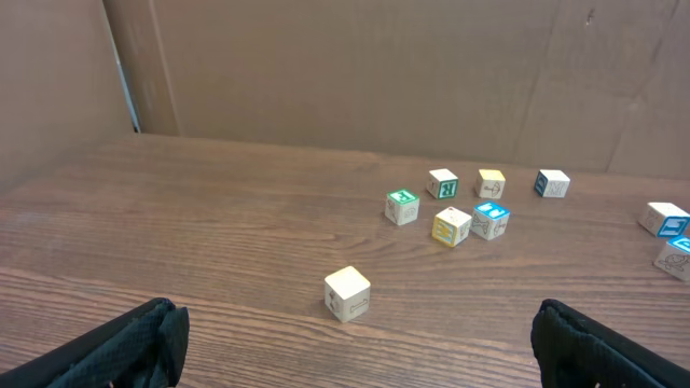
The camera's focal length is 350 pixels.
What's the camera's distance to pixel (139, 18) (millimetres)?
About 616 millimetres from the camera.

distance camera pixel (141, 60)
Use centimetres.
I'd say 65 centimetres.

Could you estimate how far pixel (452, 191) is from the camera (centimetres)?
About 48 centimetres from the camera.

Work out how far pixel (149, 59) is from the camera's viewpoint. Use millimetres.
It's about 650 millimetres away.

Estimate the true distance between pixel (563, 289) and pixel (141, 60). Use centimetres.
Roughly 76 centimetres in a straight line.

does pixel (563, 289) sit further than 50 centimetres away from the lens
No.

